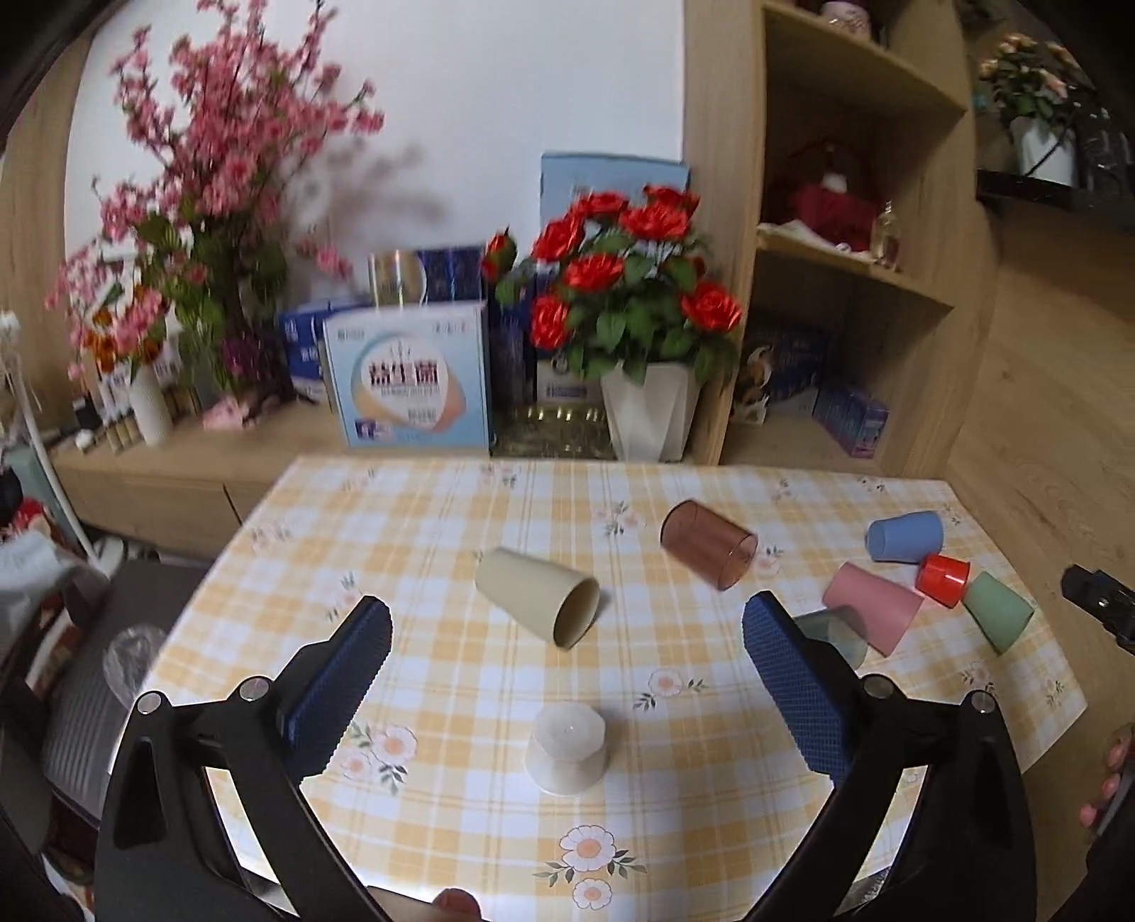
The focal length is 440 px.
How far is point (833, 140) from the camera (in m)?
0.56
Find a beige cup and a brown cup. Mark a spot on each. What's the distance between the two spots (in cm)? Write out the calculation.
Beige cup: at (553, 600), depth ≈ 35.0 cm
Brown cup: at (707, 542), depth ≈ 42.8 cm
Offset across the image ≈ 15.9 cm
Depth offset = 42.8 − 35.0 = 7.8 cm
Total distance = √(offset across the image² + depth offset²) = √(15.9² + 7.8²) = 17.7 cm
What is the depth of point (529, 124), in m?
0.67
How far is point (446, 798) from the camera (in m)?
0.25
